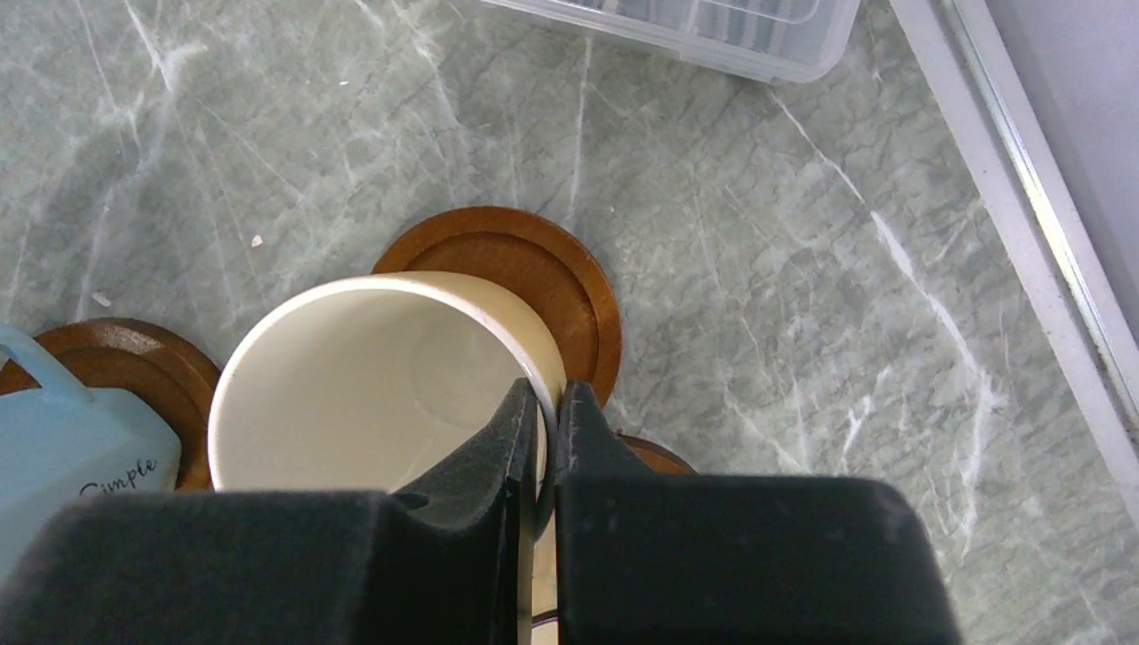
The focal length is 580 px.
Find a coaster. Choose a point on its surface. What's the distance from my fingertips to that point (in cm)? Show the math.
Where the fingertips would meet: at (557, 393), depth ≈ 14.9 cm
Coaster: at (492, 242), depth ≈ 23.4 cm
Ahead = object depth - fingertip depth = 23.4 - 14.9 = 8.5 cm
Right of the fingertips ≈ -2.9 cm
Down from the fingertips ≈ -5.0 cm
Straight-line distance = sqrt(ahead^2 + right^2 + down^2) = sqrt(8.5^2 + (-2.9)^2 + (-5.0)^2) = 10.3 cm
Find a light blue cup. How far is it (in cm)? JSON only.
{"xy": [89, 444], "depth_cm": 20.6}
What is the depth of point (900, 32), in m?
0.220
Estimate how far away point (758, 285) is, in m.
0.242
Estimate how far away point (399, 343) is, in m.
0.192
